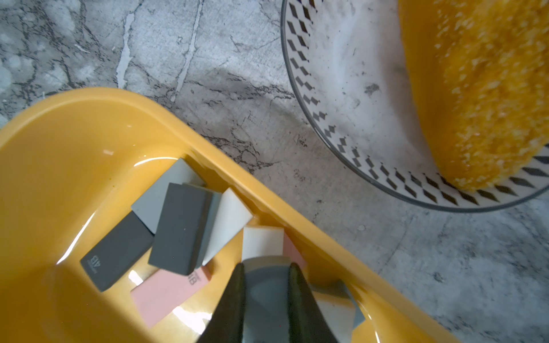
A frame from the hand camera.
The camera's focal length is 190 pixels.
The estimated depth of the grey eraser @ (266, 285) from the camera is 3.2 inches.
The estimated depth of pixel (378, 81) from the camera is 5.9 inches.
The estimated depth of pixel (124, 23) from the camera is 6.4 inches.
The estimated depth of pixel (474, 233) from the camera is 5.7 inches.
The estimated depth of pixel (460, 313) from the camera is 5.4 inches.
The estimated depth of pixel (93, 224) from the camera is 5.3 inches.
